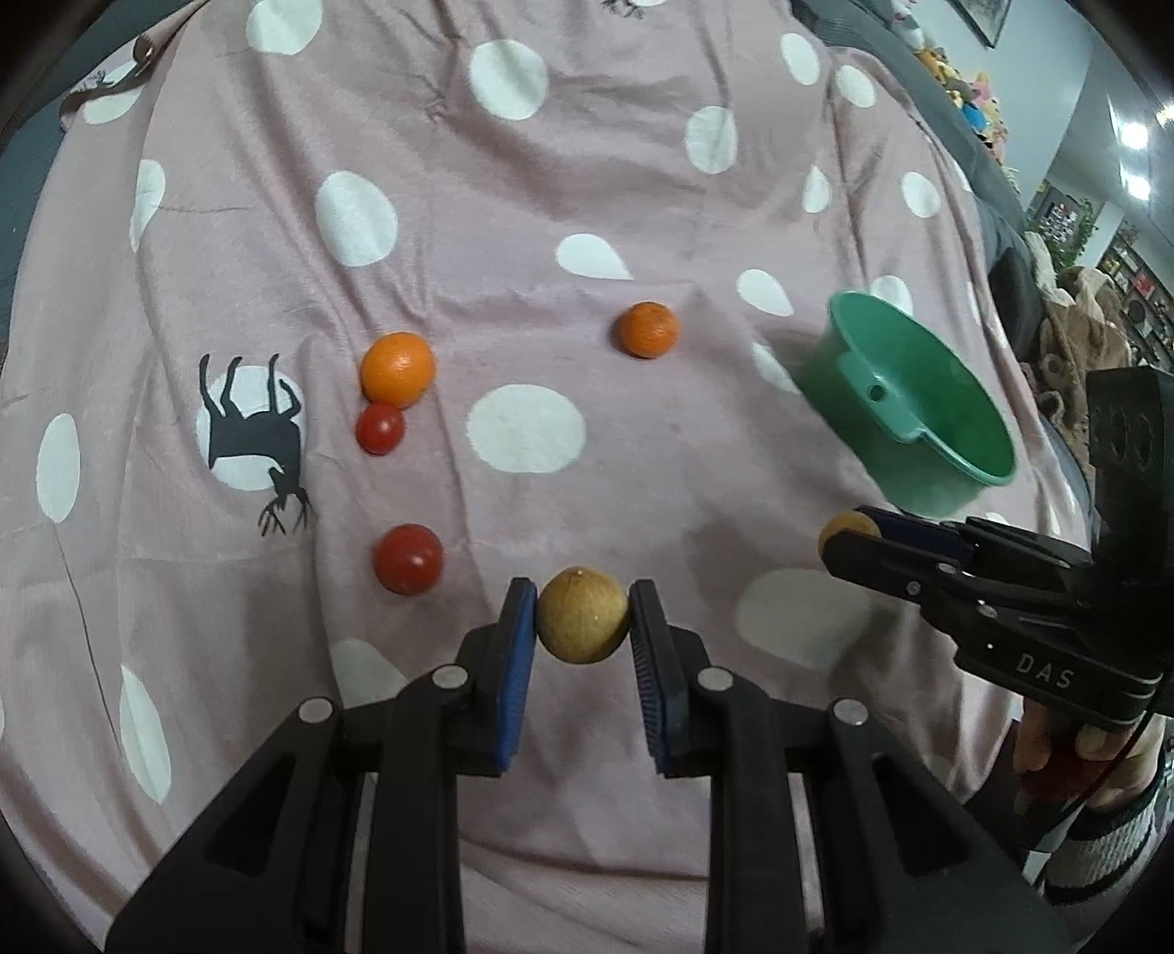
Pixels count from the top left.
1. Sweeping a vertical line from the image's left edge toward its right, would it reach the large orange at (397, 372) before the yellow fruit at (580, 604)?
Yes.
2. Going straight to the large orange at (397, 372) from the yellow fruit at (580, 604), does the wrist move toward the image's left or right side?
Left.
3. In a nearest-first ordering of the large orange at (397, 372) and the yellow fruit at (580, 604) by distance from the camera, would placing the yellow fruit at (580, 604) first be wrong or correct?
Correct.
